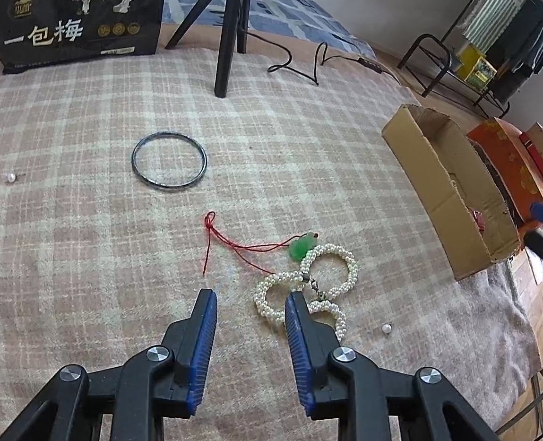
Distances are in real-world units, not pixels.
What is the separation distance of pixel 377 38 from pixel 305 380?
2.280m

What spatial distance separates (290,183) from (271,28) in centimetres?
45.9

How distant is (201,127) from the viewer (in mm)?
289

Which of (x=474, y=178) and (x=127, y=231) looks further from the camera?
(x=474, y=178)

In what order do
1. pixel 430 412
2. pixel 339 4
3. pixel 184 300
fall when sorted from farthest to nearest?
pixel 339 4 → pixel 184 300 → pixel 430 412

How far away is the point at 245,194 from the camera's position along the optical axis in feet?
0.870

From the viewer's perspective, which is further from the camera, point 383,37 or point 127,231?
point 383,37

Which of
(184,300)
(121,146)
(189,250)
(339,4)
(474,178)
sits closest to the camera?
(184,300)

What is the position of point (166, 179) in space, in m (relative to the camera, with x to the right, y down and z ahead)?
(-0.091, -0.036, 0.243)

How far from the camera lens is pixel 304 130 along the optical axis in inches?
13.73

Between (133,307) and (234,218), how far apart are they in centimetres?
11.2

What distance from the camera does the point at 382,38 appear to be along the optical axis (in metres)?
1.732

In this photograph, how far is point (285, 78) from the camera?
0.403m

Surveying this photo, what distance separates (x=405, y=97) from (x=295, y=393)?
1.990 ft

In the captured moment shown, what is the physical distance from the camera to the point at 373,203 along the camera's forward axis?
12.82 inches

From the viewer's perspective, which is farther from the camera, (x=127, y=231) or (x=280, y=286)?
(x=280, y=286)

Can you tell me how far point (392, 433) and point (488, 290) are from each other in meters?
0.282

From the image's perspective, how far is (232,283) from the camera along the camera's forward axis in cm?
21.8

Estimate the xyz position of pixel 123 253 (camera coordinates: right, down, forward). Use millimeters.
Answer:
(-110, 24, 196)

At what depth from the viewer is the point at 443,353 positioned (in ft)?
0.849

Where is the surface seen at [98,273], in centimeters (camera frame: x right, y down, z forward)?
(-12.4, 3.8, 18.1)

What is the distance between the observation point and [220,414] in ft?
0.545

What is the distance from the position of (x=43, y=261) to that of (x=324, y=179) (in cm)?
28.1
